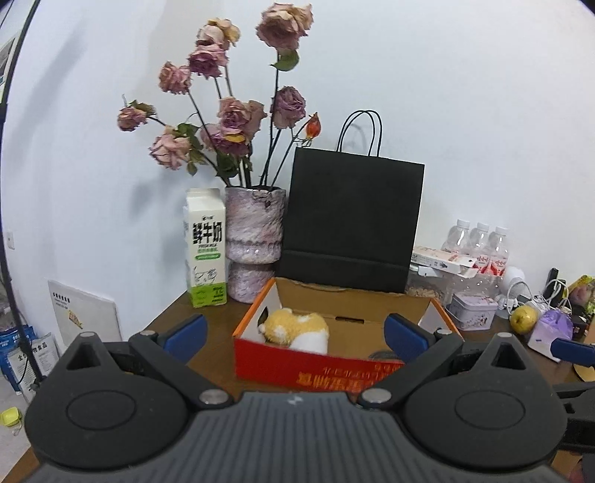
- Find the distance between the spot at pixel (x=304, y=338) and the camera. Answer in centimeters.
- Looks like 38.7 cm.
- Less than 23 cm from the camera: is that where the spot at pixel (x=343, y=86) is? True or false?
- false
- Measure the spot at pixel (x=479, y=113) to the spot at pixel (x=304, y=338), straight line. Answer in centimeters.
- Around 65.3 cm, point to point.
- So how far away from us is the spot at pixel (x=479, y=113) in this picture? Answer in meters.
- I'd estimate 0.518 m.
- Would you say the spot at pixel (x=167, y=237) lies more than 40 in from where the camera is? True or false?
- false
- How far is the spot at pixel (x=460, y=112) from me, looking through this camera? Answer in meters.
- Close to 0.526 m.
